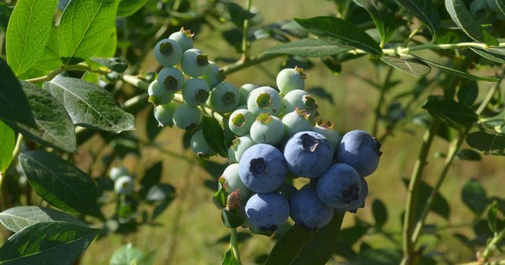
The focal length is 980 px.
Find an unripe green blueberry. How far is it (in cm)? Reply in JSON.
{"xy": [264, 101], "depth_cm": 30.7}
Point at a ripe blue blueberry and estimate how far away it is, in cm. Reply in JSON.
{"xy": [262, 168], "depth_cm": 28.7}
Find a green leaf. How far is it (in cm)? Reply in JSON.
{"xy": [90, 104], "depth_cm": 32.0}
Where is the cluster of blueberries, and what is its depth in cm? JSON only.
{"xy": [265, 139], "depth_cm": 29.5}
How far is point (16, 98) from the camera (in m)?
0.264
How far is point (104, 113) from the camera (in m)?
0.316
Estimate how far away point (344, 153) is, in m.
0.294
